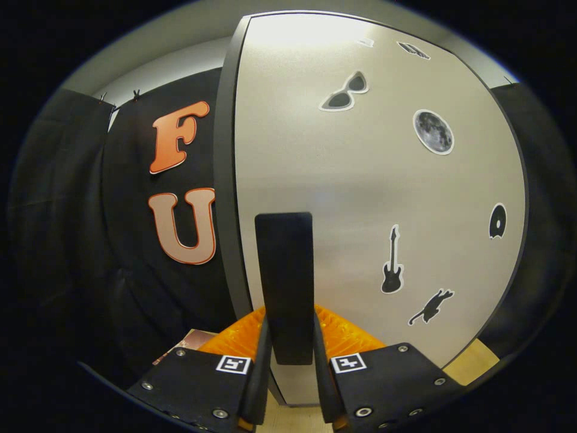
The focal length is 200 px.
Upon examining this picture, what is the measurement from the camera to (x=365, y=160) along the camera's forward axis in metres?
0.133

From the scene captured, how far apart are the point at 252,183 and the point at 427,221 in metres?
0.143

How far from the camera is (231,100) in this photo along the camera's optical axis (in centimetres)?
14.1

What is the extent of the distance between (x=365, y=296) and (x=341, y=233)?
0.217ft

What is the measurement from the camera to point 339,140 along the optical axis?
13.3 cm

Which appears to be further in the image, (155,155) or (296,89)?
(155,155)

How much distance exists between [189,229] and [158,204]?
165 mm

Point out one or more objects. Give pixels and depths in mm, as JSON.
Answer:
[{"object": "pale shoe cabinet door", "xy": [371, 198], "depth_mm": 135}]

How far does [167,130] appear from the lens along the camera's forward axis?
59.1cm

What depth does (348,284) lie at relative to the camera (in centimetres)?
14.2

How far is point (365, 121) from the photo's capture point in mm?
130

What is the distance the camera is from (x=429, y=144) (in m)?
0.124

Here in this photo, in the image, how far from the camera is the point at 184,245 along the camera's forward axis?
58.3 cm

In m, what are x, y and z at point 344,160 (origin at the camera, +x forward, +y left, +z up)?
(0.134, -0.040, 0.047)

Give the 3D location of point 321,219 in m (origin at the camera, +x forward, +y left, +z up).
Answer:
(0.139, -0.023, -0.003)

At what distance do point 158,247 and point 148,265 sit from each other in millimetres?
111

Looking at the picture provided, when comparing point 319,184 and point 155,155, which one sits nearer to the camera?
point 319,184

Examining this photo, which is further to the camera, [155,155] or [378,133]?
[155,155]
